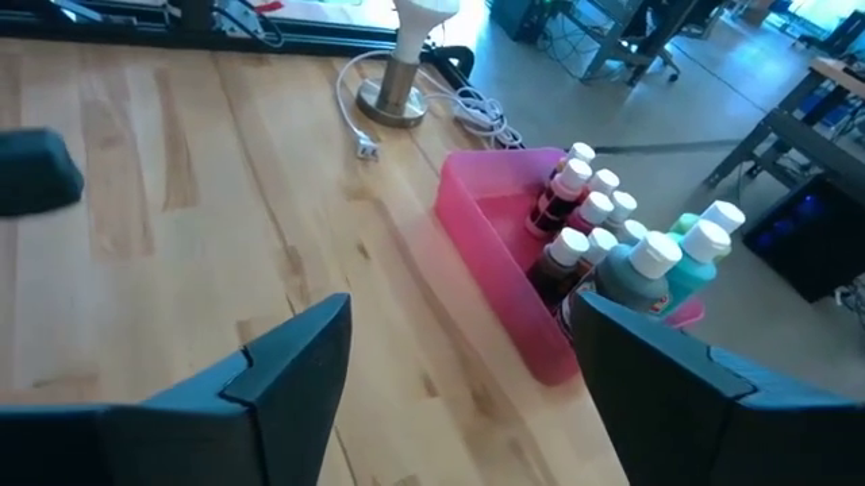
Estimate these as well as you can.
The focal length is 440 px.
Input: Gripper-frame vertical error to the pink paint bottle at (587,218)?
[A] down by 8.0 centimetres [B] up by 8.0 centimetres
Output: [A] down by 8.0 centimetres
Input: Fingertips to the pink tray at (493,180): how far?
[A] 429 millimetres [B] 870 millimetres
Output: [A] 429 millimetres
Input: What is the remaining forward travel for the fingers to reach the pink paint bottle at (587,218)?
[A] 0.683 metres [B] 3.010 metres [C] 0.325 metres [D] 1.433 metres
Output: [C] 0.325 metres
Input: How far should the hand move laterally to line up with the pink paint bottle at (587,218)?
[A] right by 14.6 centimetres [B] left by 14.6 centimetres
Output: [A] right by 14.6 centimetres
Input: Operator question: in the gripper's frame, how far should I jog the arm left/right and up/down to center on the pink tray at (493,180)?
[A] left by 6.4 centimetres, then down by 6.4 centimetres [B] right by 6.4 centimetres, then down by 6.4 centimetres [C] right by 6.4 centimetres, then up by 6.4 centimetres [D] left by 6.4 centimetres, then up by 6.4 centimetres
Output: [B] right by 6.4 centimetres, then down by 6.4 centimetres
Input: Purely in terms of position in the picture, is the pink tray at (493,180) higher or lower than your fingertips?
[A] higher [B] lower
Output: [A] higher
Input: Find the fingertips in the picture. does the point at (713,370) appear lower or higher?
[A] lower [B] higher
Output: [A] lower
